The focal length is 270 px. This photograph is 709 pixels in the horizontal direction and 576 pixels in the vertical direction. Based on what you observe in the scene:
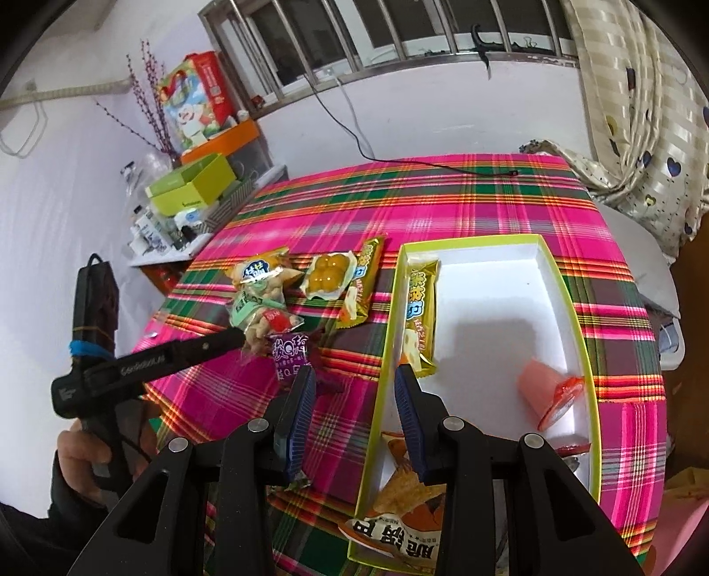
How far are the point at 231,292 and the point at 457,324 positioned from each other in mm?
331

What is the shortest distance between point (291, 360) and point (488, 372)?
0.163 meters

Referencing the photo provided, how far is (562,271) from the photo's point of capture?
8.88 inches

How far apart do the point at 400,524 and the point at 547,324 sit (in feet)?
0.647

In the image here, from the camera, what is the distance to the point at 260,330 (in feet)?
0.848

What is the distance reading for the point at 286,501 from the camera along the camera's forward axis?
17.3 cm

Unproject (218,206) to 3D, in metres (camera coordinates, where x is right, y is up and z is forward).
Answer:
(-0.374, 0.262, 0.656)

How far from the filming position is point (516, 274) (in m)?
0.241

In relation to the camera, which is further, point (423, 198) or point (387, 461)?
point (423, 198)

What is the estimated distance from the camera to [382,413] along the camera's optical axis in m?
0.179

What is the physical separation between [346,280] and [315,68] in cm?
75.4

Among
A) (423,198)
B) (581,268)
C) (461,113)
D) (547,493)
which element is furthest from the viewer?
(461,113)

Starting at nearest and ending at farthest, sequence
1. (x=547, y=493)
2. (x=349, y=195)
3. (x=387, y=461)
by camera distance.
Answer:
1. (x=547, y=493)
2. (x=387, y=461)
3. (x=349, y=195)

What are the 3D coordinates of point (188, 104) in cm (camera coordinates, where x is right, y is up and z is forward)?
(-53.9, 64.3, 59.0)

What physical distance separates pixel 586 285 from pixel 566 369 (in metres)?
0.105

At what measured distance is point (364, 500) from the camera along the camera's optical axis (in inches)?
5.53

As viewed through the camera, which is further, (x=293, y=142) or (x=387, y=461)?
(x=293, y=142)

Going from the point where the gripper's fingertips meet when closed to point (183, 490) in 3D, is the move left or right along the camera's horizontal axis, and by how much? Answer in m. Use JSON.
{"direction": "left", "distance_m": 0.044}

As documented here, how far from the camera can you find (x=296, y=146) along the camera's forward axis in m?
0.815

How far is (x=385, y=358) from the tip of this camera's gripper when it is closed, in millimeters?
75

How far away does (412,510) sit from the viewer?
103mm

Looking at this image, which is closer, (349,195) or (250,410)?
(250,410)

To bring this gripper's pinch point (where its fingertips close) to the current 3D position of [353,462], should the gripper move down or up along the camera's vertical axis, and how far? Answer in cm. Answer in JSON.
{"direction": "down", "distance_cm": 8.8}

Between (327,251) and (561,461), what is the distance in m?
0.358

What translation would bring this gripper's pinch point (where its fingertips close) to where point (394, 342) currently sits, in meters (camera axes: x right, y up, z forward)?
(0.031, 0.004, 0.086)

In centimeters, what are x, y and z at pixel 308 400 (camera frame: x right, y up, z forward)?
(-1.7, -3.8, 9.8)

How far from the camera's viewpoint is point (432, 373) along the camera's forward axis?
194 mm
